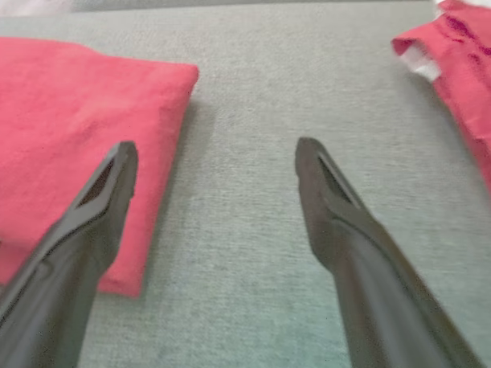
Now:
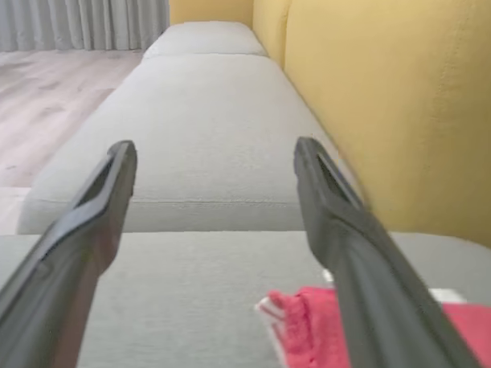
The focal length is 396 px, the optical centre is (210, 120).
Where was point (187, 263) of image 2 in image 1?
[264, 18]
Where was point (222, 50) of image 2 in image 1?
out of view
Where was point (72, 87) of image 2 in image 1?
out of view
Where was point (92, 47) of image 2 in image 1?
out of view
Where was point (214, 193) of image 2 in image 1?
out of view
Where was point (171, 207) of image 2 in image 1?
out of view
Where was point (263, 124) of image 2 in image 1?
out of view
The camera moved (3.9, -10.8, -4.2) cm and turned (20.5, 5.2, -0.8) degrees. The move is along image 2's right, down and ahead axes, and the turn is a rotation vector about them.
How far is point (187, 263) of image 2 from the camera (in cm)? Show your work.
Match in image 1: (264, 18)
Lens distortion: small
Corrected for the turn = (264, 18) rotated by (-20.5, -5.2, 0.8) degrees = (227, 163)
Parallax in y = 163 - 263 = -100 px
Pixels from centre = 163 - 120 = 43 px
Depth = (focal length * move down - pixels from centre * move ahead) / parallax = (396 * (-10.8) - 43 * (-4.2)) / (-100) = (-4276.8 - (-180.6)) / (-100) = -4096.2 / (-100) = 41.0 cm
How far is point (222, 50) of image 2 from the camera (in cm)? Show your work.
Match in image 1: out of view, so can't triangulate
Depth by eye: about 170.5 cm
